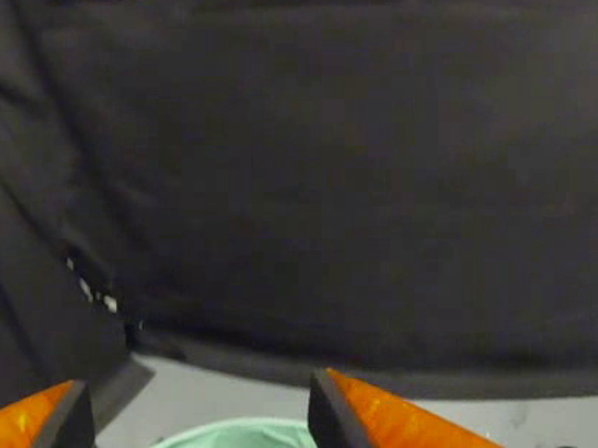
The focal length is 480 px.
1. What's the distance from my viewpoint to point [57, 189]? In cm, please. Tell me briefly.
94.3 cm.
2. Given the pale floor seen at [197, 392] and point [376, 421], return the one closer to the camera. Tell me briefly.
It looks like point [376, 421] is nearer.
3. I'm wondering how far point [31, 418] is from point [376, 421]. In cm, please. Tell me briefly.
I get 10.0 cm.
4. What's the distance to point [156, 282] from the camera position? In cm, please. Tell me briefly.
Close to 103.5 cm.
5. Camera-to-point [31, 418] range? In cm, please. Tell me briefly.
The camera is 10.8 cm from point [31, 418].
